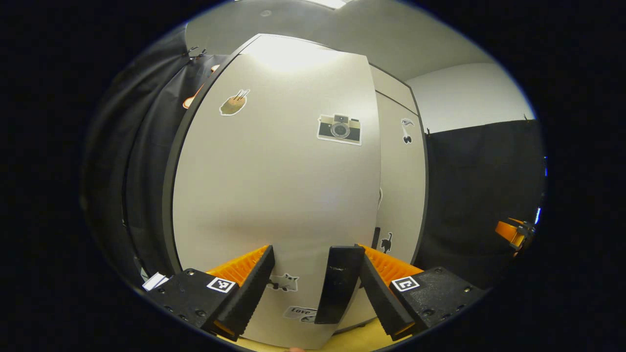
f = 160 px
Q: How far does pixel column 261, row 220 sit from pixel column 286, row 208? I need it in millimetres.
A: ~29mm
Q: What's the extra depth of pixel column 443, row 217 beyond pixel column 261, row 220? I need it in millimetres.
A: ~623mm
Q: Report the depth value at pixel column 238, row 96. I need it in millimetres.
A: ~168mm
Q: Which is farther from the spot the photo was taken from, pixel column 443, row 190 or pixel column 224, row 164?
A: pixel column 443, row 190
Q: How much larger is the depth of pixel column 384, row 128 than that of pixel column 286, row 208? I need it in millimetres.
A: ~131mm
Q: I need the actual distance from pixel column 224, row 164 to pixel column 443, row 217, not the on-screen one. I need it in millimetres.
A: ~1232mm
